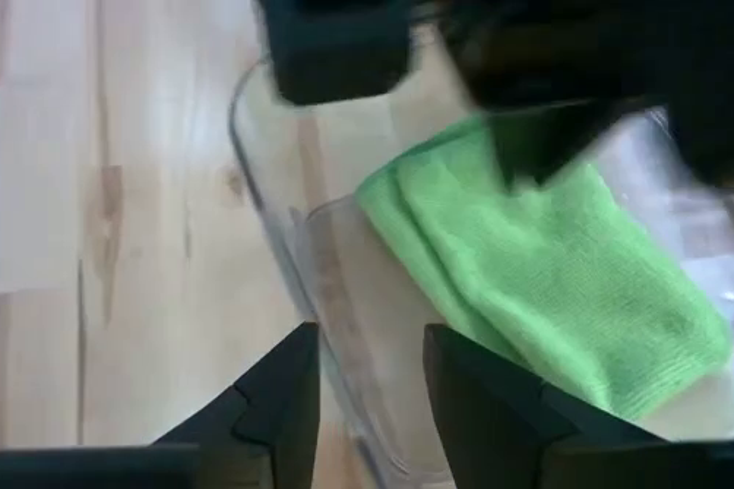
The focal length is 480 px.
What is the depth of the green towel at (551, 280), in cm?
21.9
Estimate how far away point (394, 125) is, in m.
0.28
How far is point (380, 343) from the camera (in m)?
0.24
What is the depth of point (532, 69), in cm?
12.0
